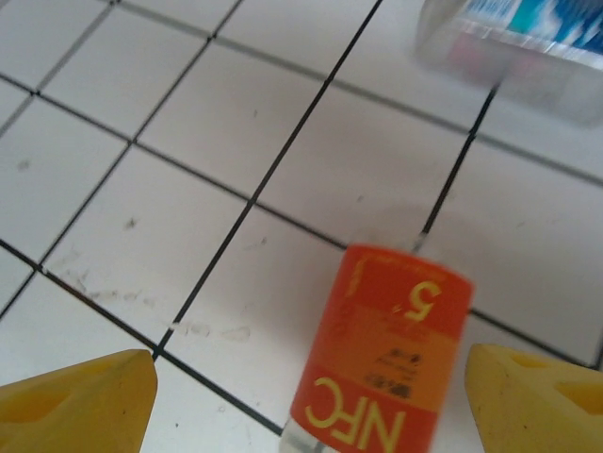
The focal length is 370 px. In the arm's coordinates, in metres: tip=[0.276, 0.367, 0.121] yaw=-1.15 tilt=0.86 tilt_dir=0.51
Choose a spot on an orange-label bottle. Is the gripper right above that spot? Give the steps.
Orange-label bottle: pixel (386, 358)
Where the gripper would land: (324, 373)
Error right in the picture ≈ 0.023 m
Error up in the picture ≈ 0.005 m
Picture right, in the arm's axes = (cos(yaw), sin(yaw)) = (cos(-1.15), sin(-1.15)) = (0.408, -0.913)
Picture up, in the arm's axes = (-sin(yaw), cos(yaw)) = (0.913, 0.408)
Move = error right × picture right + error up × picture up = 0.023 × (0.408, -0.913) + 0.005 × (0.913, 0.408) = (0.014, -0.019) m
Target = tip + move = (0.276, 0.367) + (0.014, -0.019) = (0.290, 0.348) m
Distance to move = √(0.014² + (-0.019)²) = 0.024 m
Lined up (within 0.02 m)? 0.024 ≥ 0.02, so no
